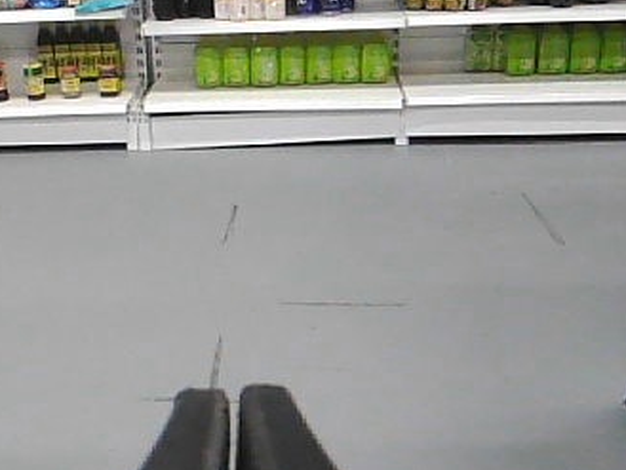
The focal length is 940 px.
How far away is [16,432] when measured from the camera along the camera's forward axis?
175.5 centimetres

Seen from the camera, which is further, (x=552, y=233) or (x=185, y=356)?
(x=552, y=233)

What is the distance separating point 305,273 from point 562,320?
23.70 inches

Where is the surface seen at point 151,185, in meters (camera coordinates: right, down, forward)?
(-0.503, -0.153, 2.883)

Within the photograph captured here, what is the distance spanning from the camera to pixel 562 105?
3191 millimetres

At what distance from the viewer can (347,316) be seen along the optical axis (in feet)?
6.900

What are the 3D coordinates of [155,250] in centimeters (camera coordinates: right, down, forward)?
(-41.5, 4.1, 244.0)

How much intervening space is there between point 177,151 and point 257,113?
0.302 m

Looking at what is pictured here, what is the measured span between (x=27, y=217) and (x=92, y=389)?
100.0 centimetres

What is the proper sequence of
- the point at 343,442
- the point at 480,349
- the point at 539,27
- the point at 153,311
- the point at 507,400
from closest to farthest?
the point at 343,442
the point at 507,400
the point at 480,349
the point at 153,311
the point at 539,27

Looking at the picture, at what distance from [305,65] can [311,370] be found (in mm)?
1660

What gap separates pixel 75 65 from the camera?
331.4cm

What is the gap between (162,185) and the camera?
2.882 meters

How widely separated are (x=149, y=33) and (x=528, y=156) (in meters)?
1.318

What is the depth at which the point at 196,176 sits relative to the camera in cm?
296.7

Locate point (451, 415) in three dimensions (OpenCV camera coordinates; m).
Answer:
(0.250, 0.331, 1.760)

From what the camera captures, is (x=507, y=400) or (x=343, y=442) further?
(x=507, y=400)

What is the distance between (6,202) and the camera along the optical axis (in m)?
2.846

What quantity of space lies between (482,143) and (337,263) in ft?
3.506

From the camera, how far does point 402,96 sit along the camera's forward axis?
323.2 cm

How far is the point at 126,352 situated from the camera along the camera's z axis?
2.027m

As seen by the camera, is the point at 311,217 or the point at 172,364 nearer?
the point at 172,364

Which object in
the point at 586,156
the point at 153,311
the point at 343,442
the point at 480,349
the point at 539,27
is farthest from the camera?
the point at 539,27
